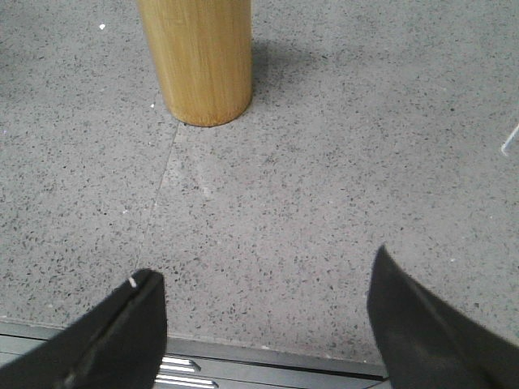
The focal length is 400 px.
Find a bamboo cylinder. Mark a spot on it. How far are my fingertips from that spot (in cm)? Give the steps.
Where the fingertips would meet: pixel (267, 294), depth: about 11.7 cm
Bamboo cylinder: pixel (202, 58), depth: about 28.5 cm
Forward = object depth - fingertip depth = 28.5 - 11.7 = 16.8 cm
Right of the fingertips: about -4.2 cm
Down from the fingertips: about -12.2 cm
Distance = sqrt(forward^2 + right^2 + down^2) = sqrt(16.8^2 + (-4.2)^2 + (-12.2)^2) = 21.2 cm
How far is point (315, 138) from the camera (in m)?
0.339
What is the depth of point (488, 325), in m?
0.257
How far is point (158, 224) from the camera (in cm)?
29.9
